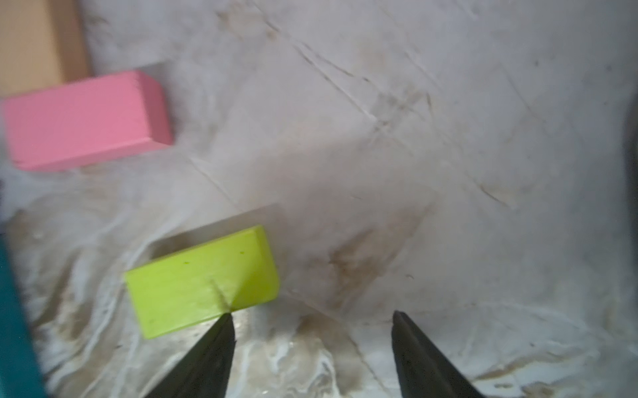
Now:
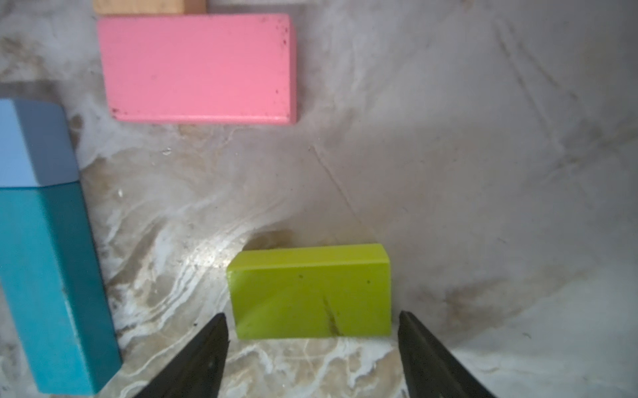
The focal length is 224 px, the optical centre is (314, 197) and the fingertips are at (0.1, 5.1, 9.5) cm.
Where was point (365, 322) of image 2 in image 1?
[250, 291]
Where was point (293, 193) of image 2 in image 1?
[182, 200]
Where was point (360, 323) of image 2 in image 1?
[246, 294]
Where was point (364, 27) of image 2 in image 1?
[207, 67]
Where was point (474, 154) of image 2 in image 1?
[312, 136]
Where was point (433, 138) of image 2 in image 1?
[278, 131]
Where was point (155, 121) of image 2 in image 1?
[54, 166]
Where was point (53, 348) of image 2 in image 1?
out of view
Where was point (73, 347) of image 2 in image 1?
out of view
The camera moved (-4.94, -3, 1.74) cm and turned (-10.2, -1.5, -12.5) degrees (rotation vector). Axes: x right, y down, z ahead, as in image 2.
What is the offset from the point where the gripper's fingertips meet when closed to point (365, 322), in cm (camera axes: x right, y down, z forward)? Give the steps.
Match in image 1: (250, 291)
Lens distortion: small
Without the rotation = (250, 291) rotated by (10.2, 1.5, 12.5) degrees = (246, 233)
Parallax in x = 246 - 365 = -119 px
Pixels from centre = 246 - 314 = -68 px
Depth = (focal length * move right - pixels from centre * move ahead) / parallax = (224 * (-4.94) - (-68) * 1.74) / (-119) = (-1106.56 - (-118.32)) / (-119) = -988.24 / (-119) = 8.3 cm
Right of the camera: about 1.9 cm
Down from the camera: about 4.3 cm
Offset = (right, down, depth) - fingertips = (1.9, 4.3, 8.3) - (0.1, 5.1, 9.5) = (1.8, -0.8, -1.2) cm
Would the fingertips close on that exact spot? maybe
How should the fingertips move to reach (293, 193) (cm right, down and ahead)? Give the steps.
Match in image 1: (182, 200)
Lens distortion: small
Without the rotation = (182, 200) rotated by (10.2, 1.5, 12.5) degrees = (193, 132)
Parallax in x = 193 - 293 = -100 px
Pixels from centre = 193 - 314 = -121 px
Depth = (focal length * move right - pixels from centre * move ahead) / parallax = (224 * (-4.94) - (-121) * 1.74) / (-100) = (-1106.56 - (-210.54)) / (-100) = -896.02 / (-100) = 9.0 cm
Right of the camera = (x - centre x) * depth / focal length = (293 - 314) * 9.0 / 224 = -0.8 cm
Down from the camera = (y - centre y) * depth / focal length = (193 - 197) * 9.0 / 224 = -0.2 cm
Offset = (right, down, depth) - fingertips = (-0.8, -0.2, 9.0) - (0.1, 5.1, 9.5) = (-0.9, -5.3, -0.5) cm
Would the fingertips close on that exact spot? no
